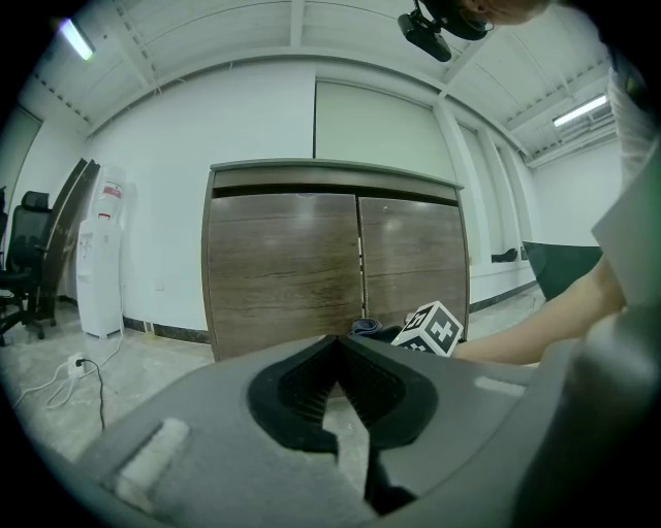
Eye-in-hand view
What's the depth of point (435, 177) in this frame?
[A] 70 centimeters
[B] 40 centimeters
B
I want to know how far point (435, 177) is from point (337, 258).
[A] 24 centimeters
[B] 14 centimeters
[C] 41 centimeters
C
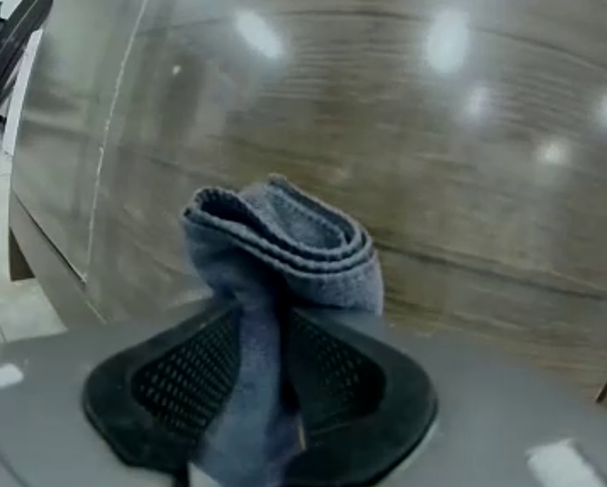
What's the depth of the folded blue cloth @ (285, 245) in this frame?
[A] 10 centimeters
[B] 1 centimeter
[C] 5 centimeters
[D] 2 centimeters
A
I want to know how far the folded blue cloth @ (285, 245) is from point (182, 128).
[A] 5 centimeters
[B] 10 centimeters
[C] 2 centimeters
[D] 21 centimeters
B
